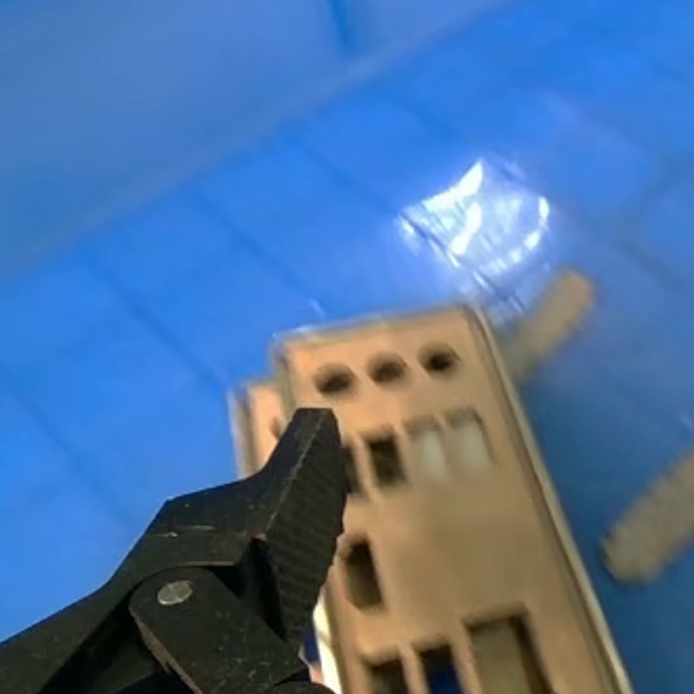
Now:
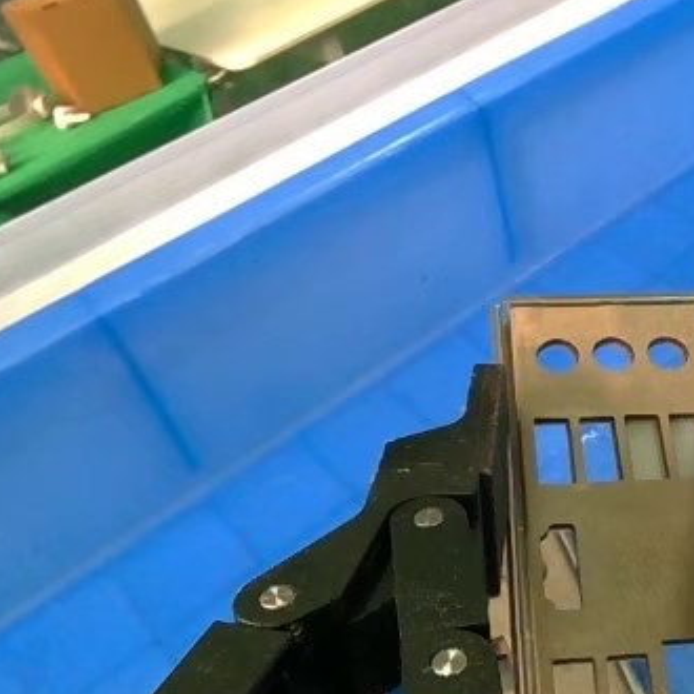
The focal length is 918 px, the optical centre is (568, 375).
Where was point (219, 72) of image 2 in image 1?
out of view
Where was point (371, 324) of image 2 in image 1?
[160, 116]
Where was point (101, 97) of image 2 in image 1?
out of view
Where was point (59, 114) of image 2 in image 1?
out of view
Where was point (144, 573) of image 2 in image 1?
out of view
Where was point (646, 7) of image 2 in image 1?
out of view
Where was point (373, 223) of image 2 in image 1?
out of view
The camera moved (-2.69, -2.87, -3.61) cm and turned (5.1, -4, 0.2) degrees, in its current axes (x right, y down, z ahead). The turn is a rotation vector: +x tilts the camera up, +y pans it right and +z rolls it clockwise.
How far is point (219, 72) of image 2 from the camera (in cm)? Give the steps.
Match in image 1: out of view, so can't triangulate
Depth by eye ≈ 157.7 cm
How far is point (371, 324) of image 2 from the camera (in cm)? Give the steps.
Match in image 1: (160, 116)
Lens distortion: small
Corrected for the turn = (160, 116) rotated by (-5.1, 4, -0.2) degrees = (241, 209)
Parallax in x = 241 - 371 = -130 px
Pixels from centre = 241 - 568 = -327 px
Depth = (focal length * move right - pixels from centre * move ahead) / parallax = (918 * (-2.69) - (-327) * (-3.61)) / (-130) = (-2469.42 - 1180.47) / (-130) = -3649.89 / (-130) = 28.1 cm
